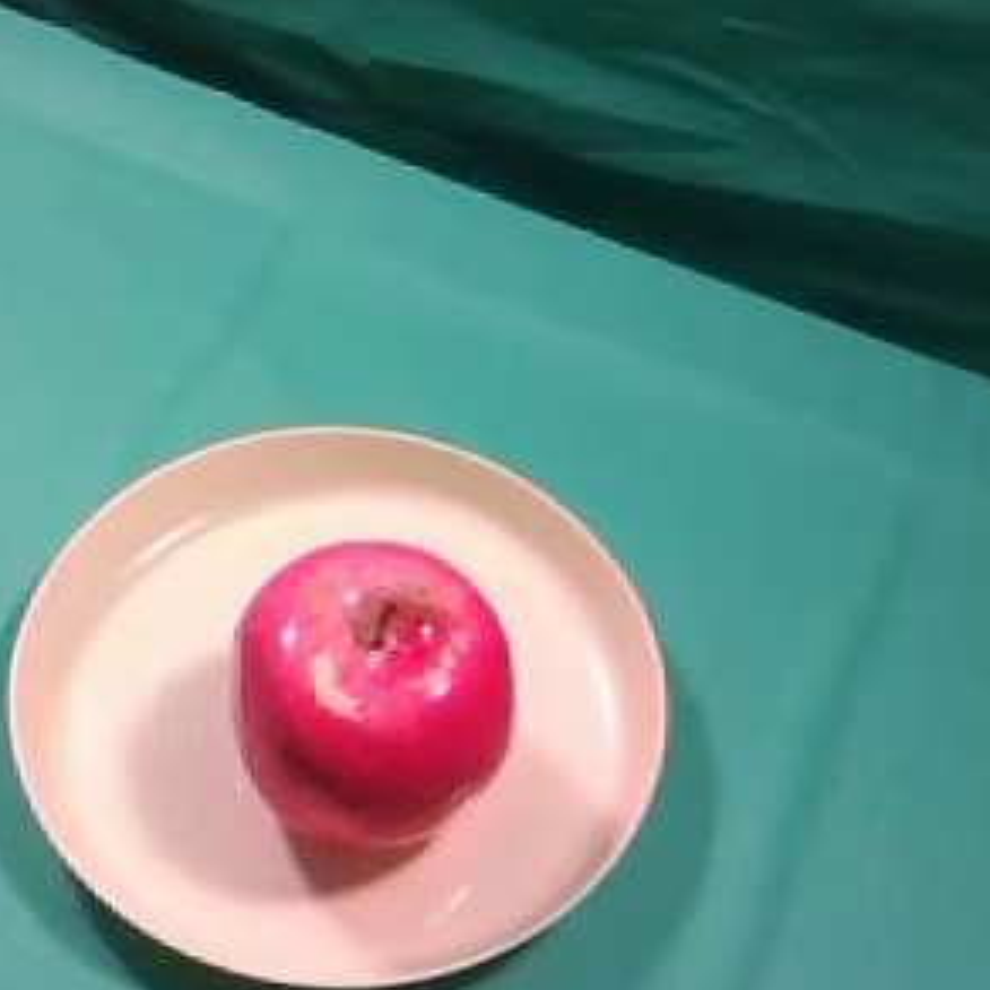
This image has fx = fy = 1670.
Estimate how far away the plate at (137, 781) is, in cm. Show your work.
Real span ≈ 18.4 cm
Opposite edges: (11, 708), (666, 708)
Span in pixels = 666 − 11 = 655 px
Distance from the camera = focal length × real span ÷ span in pixels = 1670 × 18.4 ÷ 655 = 46.9 cm
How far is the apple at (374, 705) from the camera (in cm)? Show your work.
Real span ≈ 7.9 cm
Opposite edges: (374, 540), (374, 845)
Span in pixels = 845 − 540 = 305 px
Distance from the camera = focal length × real span ÷ span in pixels = 1670 × 7.9 ÷ 305 = 43.3 cm
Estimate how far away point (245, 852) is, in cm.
46.3
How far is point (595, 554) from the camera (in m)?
0.50
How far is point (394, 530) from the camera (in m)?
0.52
